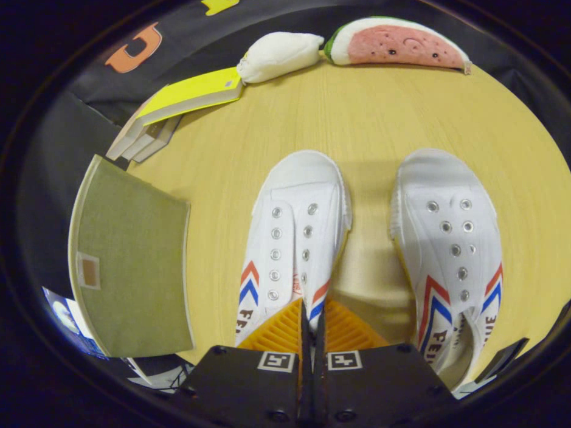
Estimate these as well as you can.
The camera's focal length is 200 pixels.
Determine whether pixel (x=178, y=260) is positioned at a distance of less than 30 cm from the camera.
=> Yep.
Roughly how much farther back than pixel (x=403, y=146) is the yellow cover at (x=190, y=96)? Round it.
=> 14 cm.
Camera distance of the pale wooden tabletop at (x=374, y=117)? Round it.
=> 20 cm.
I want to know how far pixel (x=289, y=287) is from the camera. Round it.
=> 14 cm.
